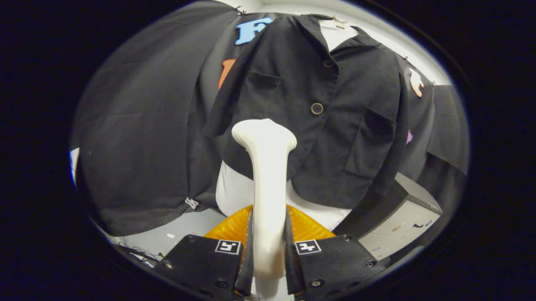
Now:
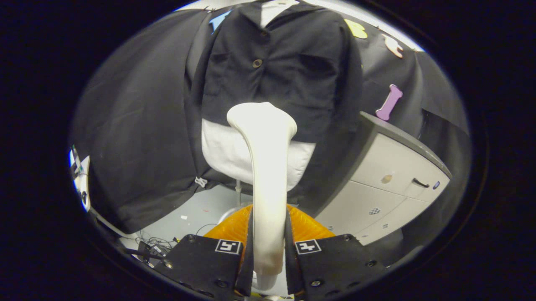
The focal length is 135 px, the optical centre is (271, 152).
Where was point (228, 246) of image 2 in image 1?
on the gripper
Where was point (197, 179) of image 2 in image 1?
[187, 200]
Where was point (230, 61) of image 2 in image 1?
[279, 93]
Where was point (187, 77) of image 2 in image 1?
[198, 90]
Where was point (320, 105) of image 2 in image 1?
[370, 175]
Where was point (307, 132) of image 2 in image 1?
[349, 199]
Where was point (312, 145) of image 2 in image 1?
[349, 211]
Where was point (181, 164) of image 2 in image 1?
[174, 183]
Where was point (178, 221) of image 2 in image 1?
[164, 238]
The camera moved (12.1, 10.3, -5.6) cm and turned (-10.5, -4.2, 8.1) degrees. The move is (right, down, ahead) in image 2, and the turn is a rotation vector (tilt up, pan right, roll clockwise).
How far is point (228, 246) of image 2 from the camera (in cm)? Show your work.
Same point in image 1: it moves with the camera, so can't triangulate
Estimated depth ≈ 6.0 cm
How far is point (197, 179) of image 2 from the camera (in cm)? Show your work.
Same point in image 1: (187, 200)
Lens distortion: too large to triangulate
Estimated depth ≈ 126.8 cm
